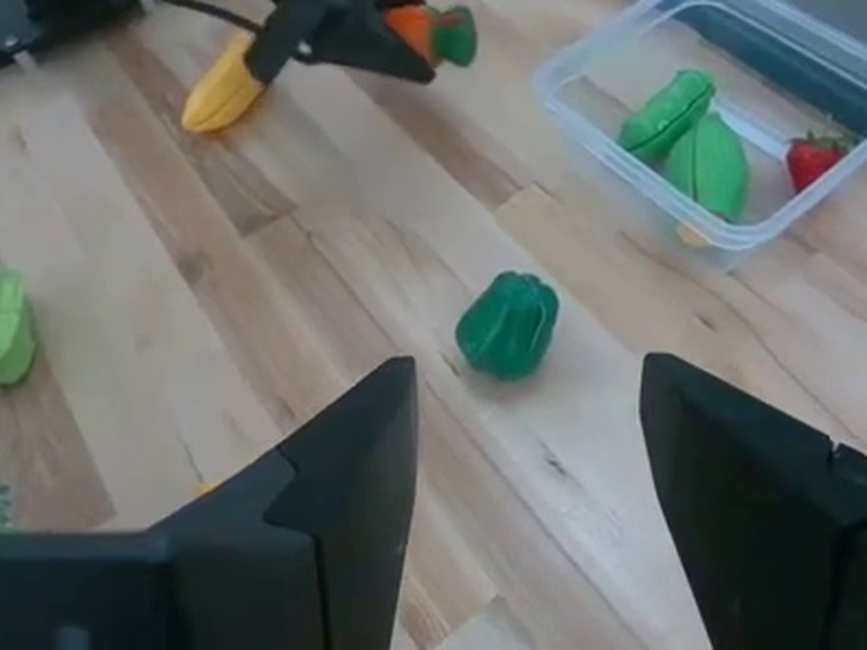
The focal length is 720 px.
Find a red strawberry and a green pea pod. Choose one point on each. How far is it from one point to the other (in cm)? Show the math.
Red strawberry: pixel (815, 152), depth ≈ 42.1 cm
Green pea pod: pixel (677, 104), depth ≈ 45.5 cm
Offset across the image ≈ 8.0 cm
Depth offset = 45.5 - 42.1 = 3.4 cm
Distance = √(offset across the image² + depth offset²) = √(8.0² + 3.4²) = 8.7 cm
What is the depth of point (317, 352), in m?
0.404
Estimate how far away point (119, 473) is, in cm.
37.1
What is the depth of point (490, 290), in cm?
36.2
